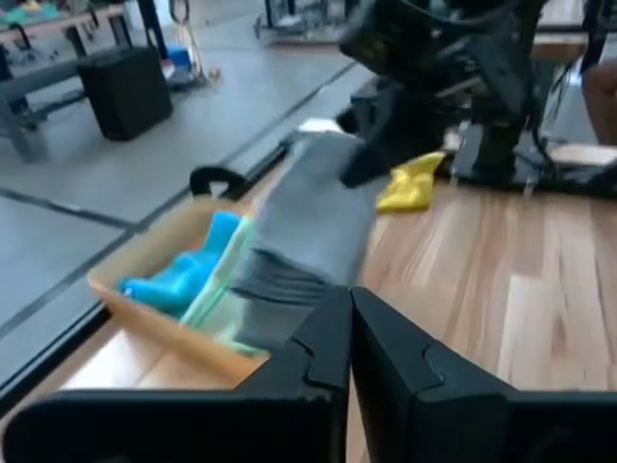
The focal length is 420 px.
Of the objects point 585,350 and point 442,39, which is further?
point 585,350

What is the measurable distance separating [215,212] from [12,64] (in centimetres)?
357.2

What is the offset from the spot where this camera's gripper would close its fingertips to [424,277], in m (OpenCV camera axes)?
(0.124, 0.034, 0.377)

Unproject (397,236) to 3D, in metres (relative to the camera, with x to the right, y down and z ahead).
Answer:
(0.120, 0.006, 0.557)

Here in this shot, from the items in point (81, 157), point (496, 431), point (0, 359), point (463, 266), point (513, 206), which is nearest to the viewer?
point (496, 431)

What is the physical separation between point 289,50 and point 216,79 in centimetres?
118.8

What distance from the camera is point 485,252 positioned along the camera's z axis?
511 millimetres

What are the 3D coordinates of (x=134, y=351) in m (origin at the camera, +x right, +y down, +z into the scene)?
(-0.182, 0.126, 0.437)

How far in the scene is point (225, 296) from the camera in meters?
0.436

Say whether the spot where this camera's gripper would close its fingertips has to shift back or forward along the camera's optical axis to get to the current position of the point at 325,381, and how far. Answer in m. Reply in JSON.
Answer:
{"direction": "back", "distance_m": 0.050}

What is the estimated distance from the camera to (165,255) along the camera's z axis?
0.532 m

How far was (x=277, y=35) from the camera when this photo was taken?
5.478m

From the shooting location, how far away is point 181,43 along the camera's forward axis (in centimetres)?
462.0

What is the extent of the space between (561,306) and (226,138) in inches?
116.04

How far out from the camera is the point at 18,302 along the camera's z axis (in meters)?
1.853

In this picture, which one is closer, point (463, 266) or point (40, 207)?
point (463, 266)

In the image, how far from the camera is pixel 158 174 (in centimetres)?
275.1

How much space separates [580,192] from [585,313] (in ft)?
0.793

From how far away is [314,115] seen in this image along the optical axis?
132.11 inches

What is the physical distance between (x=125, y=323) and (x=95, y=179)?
2.647 m

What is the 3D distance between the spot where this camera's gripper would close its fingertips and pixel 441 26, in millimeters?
247

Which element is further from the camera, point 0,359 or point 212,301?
point 0,359

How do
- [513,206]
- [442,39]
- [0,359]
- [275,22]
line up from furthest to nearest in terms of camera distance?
[275,22] → [0,359] → [513,206] → [442,39]

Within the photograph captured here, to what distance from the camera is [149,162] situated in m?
2.915

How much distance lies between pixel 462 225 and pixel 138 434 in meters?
0.573

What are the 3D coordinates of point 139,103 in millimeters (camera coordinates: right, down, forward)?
(-1319, -999, 3273)

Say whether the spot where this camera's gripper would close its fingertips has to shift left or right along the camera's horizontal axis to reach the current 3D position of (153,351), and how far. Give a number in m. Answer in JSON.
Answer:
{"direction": "left", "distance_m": 0.174}
